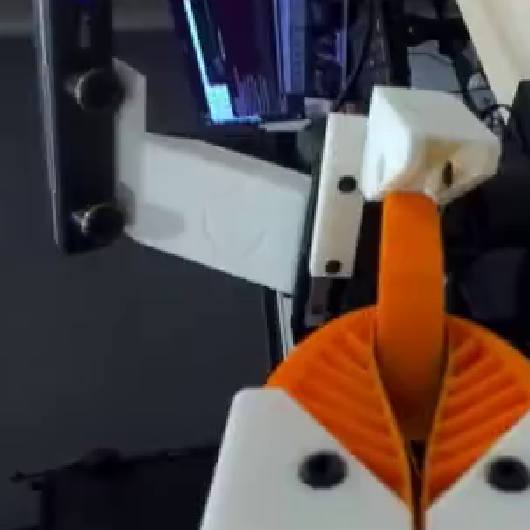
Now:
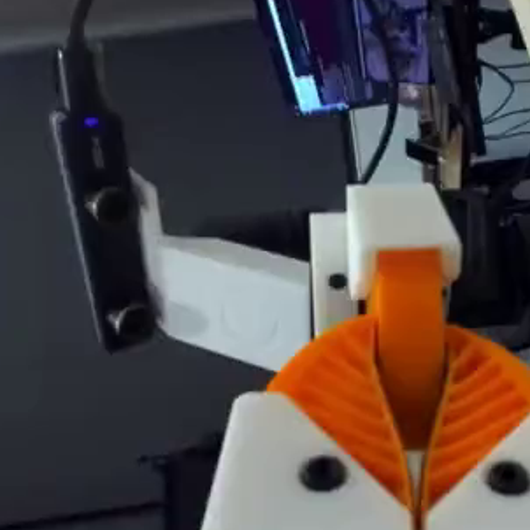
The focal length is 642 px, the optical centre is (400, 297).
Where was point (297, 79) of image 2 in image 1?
[210, 87]
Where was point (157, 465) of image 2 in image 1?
[34, 484]
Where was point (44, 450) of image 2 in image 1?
out of view
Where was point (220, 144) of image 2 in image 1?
hidden
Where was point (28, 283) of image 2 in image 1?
out of view
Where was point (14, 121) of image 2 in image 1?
out of view
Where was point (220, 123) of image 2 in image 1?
hidden
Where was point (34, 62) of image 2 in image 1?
out of view
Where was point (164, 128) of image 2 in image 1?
hidden
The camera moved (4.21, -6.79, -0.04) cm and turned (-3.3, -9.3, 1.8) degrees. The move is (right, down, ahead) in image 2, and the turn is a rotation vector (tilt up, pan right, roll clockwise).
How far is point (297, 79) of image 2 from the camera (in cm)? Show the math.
Same point in image 1: (210, 87)
Lens distortion: small
Without the rotation = (210, 87) rotated by (3.3, 9.3, -1.8) degrees = (310, 58)
Parallax in y = 58 - 79 = -21 px
Pixels from centre = 58 - 297 = -239 px
Depth = (focal length * move down - pixels from centre * move ahead) / parallax = (642 * (-6.79) - (-239) * (-0.04)) / (-21) = (-4359.18 - 9.56) / (-21) = -4368.74 / (-21) = 208.0 cm
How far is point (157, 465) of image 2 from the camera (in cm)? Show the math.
Same point in image 1: (34, 484)
Lens distortion: small
Without the rotation = (34, 484) rotated by (3.3, 9.3, -1.8) degrees = (170, 441)
Parallax in y = 441 - 465 = -24 px
Pixels from centre = 441 - 297 = 144 px
Depth = (focal length * move down - pixels from centre * move ahead) / parallax = (642 * (-6.79) - 144 * (-0.04)) / (-24) = (-4359.18 - (-5.76)) / (-24) = -4353.42 / (-24) = 181.4 cm
